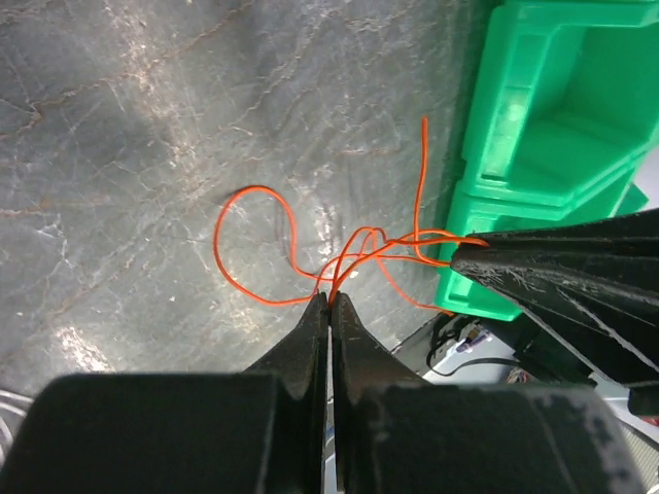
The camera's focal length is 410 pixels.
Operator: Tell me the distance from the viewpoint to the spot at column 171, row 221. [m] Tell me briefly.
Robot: Approximately 0.183 m.
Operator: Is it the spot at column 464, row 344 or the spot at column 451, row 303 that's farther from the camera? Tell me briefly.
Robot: I think the spot at column 464, row 344.
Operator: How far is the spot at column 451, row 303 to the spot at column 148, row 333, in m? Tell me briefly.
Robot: approx 0.245 m
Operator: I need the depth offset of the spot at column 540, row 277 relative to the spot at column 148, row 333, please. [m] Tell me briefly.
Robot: -0.065 m.
